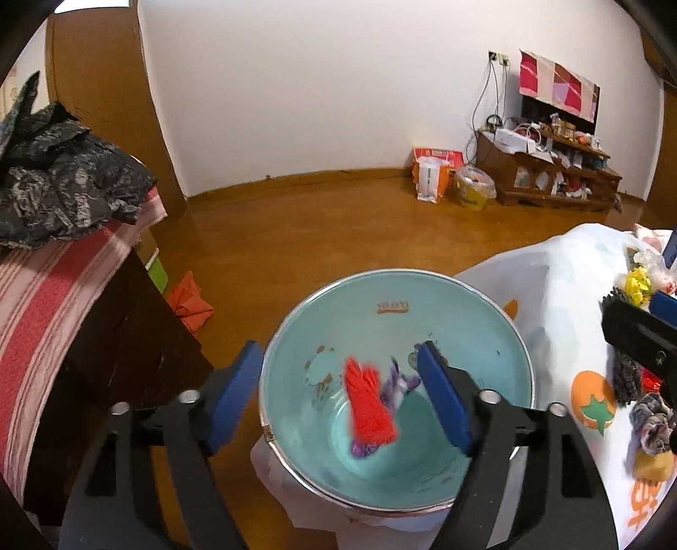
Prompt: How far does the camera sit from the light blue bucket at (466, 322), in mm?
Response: 245 millimetres.

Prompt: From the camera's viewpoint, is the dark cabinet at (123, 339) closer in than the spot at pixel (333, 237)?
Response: Yes.

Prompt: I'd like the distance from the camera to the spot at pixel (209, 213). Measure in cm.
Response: 175.7 centimetres.

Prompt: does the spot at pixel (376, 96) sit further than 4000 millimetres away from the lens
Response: No.

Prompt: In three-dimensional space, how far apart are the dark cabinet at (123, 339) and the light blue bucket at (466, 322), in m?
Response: 0.626 metres.

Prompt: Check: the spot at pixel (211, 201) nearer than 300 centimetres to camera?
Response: Yes.

